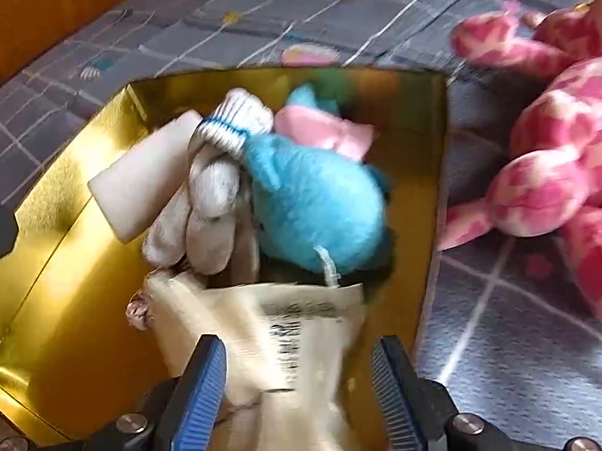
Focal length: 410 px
Is it accurate to tell a viewer of this photo that the pink giraffe plush seen at (591, 168) sits on the right side of the blue plush seen at (313, 198)?
=> yes
Which image half, left or right, should the arm drop a lid in so it shares a side with the pink giraffe plush seen at (591, 168)?
=> right
